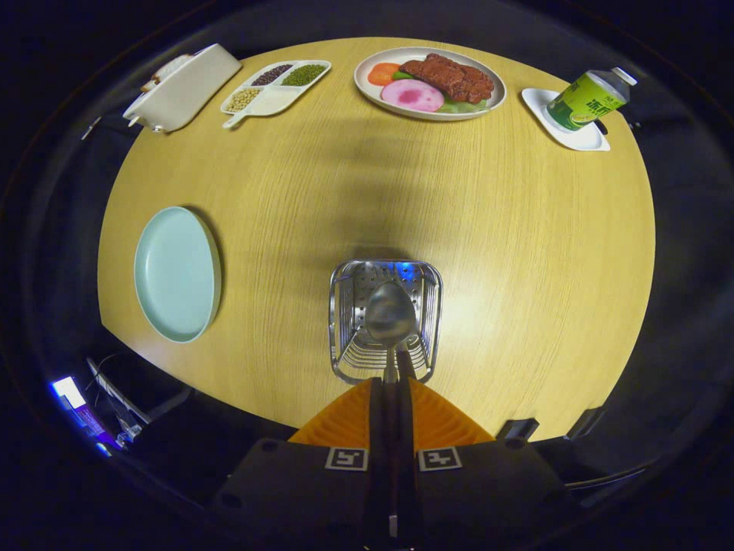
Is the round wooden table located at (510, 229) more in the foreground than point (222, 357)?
yes
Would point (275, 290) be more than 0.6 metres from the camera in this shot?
no
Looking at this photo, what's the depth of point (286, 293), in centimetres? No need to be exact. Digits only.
28
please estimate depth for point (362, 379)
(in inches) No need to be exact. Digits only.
11
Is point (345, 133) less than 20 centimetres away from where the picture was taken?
no
